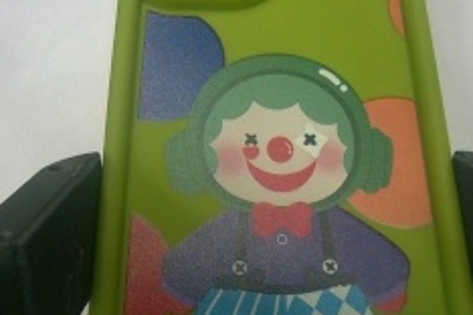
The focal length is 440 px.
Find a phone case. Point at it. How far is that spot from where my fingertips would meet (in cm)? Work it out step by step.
Where the fingertips would meet: at (278, 213), depth ≈ 11.2 cm
Phone case: at (284, 311), depth ≈ 7.7 cm
Ahead = object depth − fingertip depth = 7.7 − 11.2 = -3.5 cm
Right of the fingertips ≈ -0.2 cm
Down from the fingertips ≈ 1.5 cm
Total distance = √(ahead² + right² + down²) = √((-3.5)² + (-0.2)² + 1.5²) = 3.8 cm
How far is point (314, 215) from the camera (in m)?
0.083
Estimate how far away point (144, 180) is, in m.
0.085
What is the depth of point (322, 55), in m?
0.094
